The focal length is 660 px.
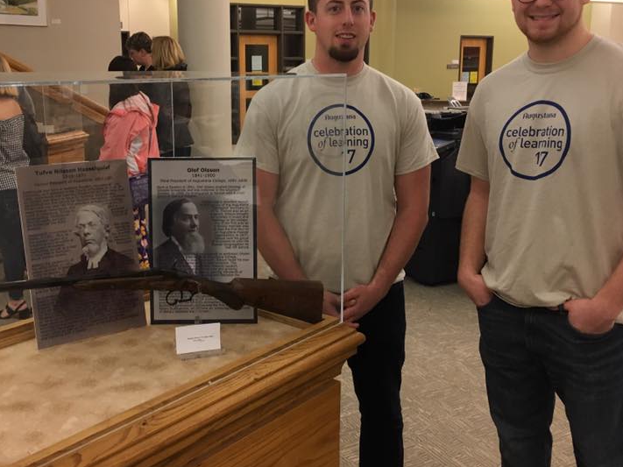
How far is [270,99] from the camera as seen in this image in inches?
52.9

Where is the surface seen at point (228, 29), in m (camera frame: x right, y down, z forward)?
(-0.68, -1.67, 5.33)

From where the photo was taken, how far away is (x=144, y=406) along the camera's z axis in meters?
0.95

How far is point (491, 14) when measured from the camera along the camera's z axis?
14.5 metres

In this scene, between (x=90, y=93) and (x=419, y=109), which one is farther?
(x=419, y=109)

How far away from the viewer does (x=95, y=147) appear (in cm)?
105

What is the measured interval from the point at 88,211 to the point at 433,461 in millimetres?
1736

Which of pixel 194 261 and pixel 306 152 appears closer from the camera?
pixel 194 261

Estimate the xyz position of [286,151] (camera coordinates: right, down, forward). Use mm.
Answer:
(-61, -197, 1574)

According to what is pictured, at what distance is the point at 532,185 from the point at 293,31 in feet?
38.2

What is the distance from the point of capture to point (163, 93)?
1.11m

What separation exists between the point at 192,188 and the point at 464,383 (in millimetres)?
2120

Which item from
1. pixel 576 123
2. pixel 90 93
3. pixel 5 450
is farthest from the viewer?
pixel 576 123

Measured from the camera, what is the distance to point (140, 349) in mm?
1122

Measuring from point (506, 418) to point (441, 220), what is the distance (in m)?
2.59

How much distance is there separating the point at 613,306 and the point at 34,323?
1.14m

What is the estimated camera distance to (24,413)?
914 millimetres

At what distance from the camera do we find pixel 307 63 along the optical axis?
1695mm

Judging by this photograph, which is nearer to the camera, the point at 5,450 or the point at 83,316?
the point at 5,450

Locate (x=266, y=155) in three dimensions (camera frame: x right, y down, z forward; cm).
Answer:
(-10, -18, 148)

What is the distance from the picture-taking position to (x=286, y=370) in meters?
1.10

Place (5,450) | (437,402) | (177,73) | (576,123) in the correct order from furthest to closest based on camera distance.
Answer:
(437,402), (576,123), (177,73), (5,450)

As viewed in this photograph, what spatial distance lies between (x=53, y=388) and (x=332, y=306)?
675 millimetres
